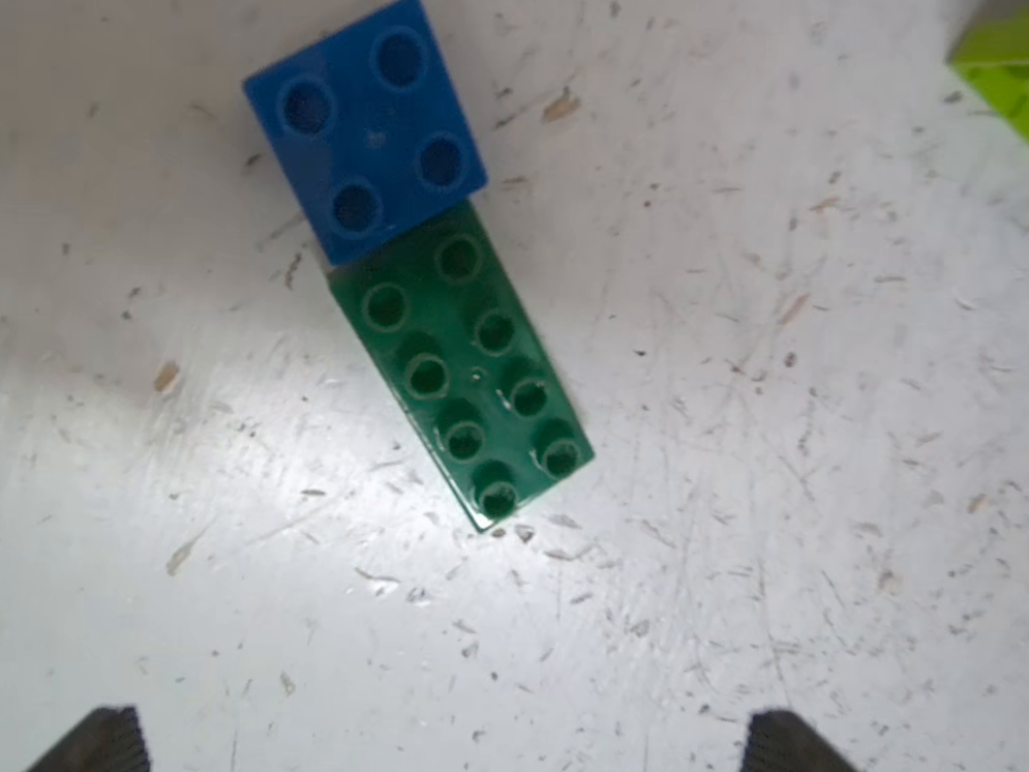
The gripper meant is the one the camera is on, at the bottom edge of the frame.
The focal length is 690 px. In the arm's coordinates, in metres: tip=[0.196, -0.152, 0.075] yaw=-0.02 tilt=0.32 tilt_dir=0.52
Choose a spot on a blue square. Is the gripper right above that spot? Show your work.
Blue square: at (368, 126)
Where the gripper would land: (364, 503)
Offset right in the image ≈ 0.000 m
Offset up in the image ≈ 0.077 m
Image right, in the arm's axes = (cos(yaw), sin(yaw)) = (cos(-0.02), sin(-0.02)) = (1.000, -0.020)
Image up, in the arm's axes = (-sin(yaw), cos(yaw)) = (0.020, 1.000)
Move = offset right × image right + offset up × image up = 0.000 × (1.000, -0.020) + 0.077 × (0.020, 1.000) = (0.002, 0.077) m
Goal = tip + move = (0.196, -0.152) + (0.002, 0.077) = (0.198, -0.075) m
Length of the move = √(0.002² + 0.077²) = 0.077 m
Lined up (within 0.02 m)? 0.077 ≥ 0.02, so no
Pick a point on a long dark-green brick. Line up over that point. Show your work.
Long dark-green brick: at (459, 369)
Where the gripper would land: (364, 503)
Offset right in the image ≈ 0.019 m
Offset up in the image ≈ 0.032 m
Image right, in the arm's axes = (cos(yaw), sin(yaw)) = (cos(-0.02), sin(-0.02)) = (1.000, -0.020)
Image up, in the arm's axes = (-sin(yaw), cos(yaw)) = (0.020, 1.000)
Move = offset right × image right + offset up × image up = 0.019 × (1.000, -0.020) + 0.032 × (0.020, 1.000) = (0.020, 0.032) m
Goal = tip + move = (0.196, -0.152) + (0.020, 0.032) = (0.216, -0.120) m
Length of the move = √(0.020² + 0.032²) = 0.038 m
Lined up before the move (within 0.02 m)? 0.038 ≥ 0.02, so no
